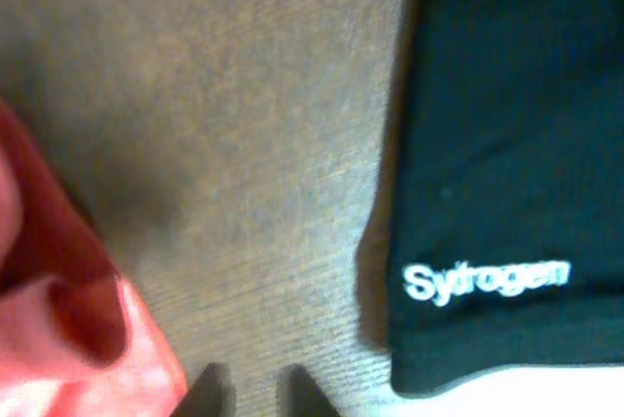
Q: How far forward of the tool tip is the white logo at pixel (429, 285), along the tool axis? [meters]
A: 0.034
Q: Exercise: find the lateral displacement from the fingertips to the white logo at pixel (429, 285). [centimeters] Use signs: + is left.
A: -4.8
